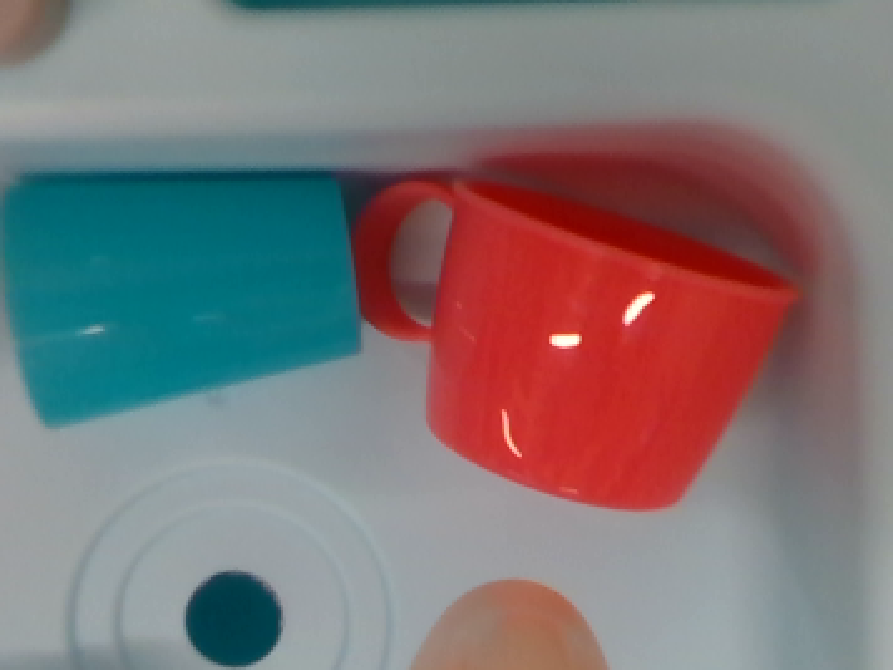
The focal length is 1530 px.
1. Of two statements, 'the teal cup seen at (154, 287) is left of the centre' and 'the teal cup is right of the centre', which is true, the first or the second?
the first
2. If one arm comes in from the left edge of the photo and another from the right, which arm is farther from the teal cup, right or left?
right
